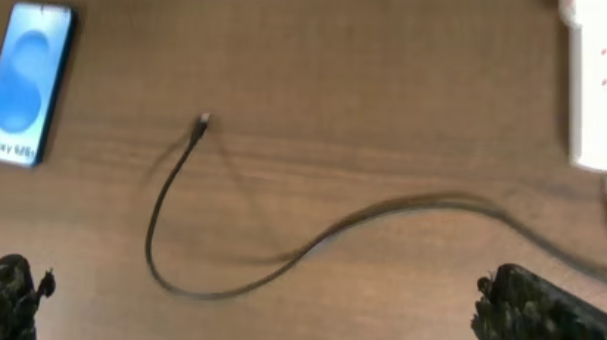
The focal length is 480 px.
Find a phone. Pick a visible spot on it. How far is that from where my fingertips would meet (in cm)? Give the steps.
Where the fingertips would meet: pixel (264, 284), depth: about 9.5 cm
Phone: pixel (39, 36), depth: about 47.1 cm
Forward = object depth - fingertip depth = 47.1 - 9.5 = 37.6 cm
Right of the fingertips: about -22.4 cm
Down from the fingertips: about -10.7 cm
Straight-line distance = sqrt(forward^2 + right^2 + down^2) = sqrt(37.6^2 + (-22.4)^2 + (-10.7)^2) = 45.1 cm
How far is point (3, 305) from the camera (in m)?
0.084
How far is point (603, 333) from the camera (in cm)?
6.6
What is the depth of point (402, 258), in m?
0.368
